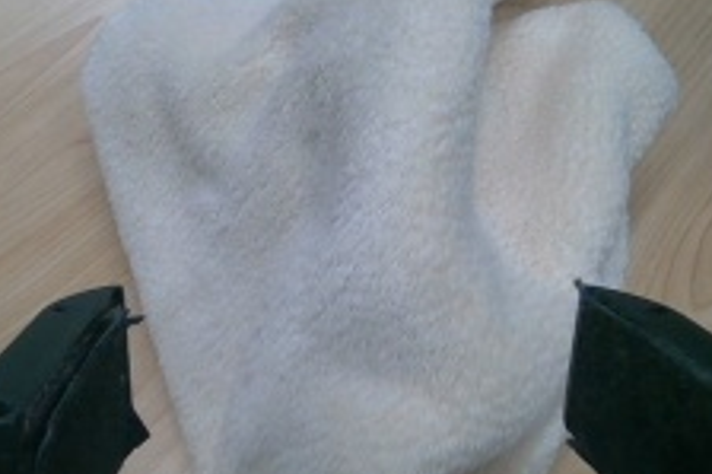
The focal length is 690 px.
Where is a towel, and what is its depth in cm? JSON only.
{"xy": [373, 138], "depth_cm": 18.8}
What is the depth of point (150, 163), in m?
0.242
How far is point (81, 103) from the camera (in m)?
0.296
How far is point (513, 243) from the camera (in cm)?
20.9
